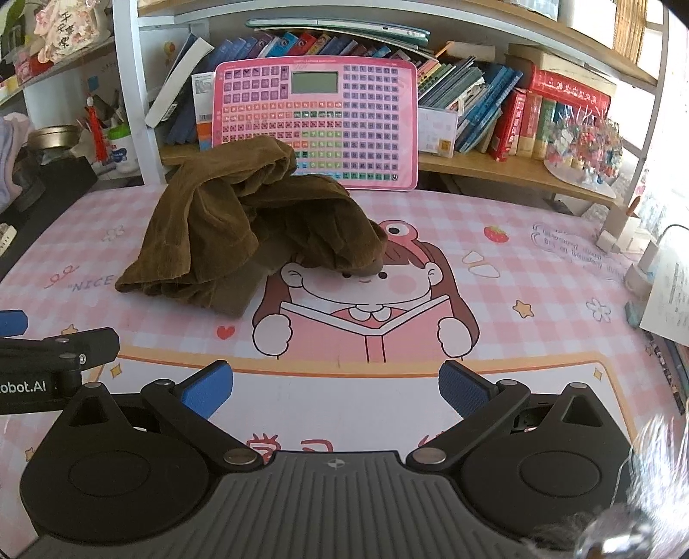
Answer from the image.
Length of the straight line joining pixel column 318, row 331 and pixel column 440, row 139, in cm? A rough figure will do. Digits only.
39

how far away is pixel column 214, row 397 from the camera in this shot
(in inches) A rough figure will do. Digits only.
4

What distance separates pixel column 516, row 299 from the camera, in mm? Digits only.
307

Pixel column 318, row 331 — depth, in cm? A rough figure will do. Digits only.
28

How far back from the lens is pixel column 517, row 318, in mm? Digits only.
287

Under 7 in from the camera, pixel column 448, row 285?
Nope

